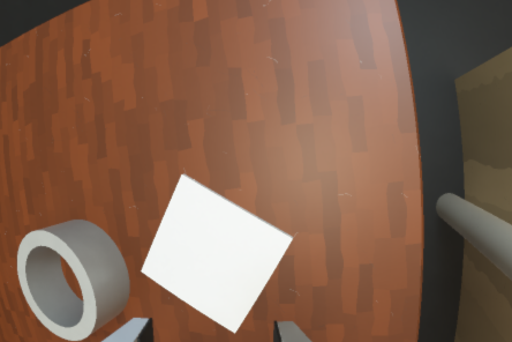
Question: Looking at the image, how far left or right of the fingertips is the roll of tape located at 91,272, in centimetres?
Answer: 10.4 cm to the left

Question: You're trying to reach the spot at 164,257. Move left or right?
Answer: Left

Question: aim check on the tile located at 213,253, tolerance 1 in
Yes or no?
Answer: Yes

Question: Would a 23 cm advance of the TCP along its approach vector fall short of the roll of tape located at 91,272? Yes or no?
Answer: No

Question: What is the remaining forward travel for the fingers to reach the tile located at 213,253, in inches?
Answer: 4.7 in

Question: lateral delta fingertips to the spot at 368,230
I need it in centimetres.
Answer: 9.9 cm to the right

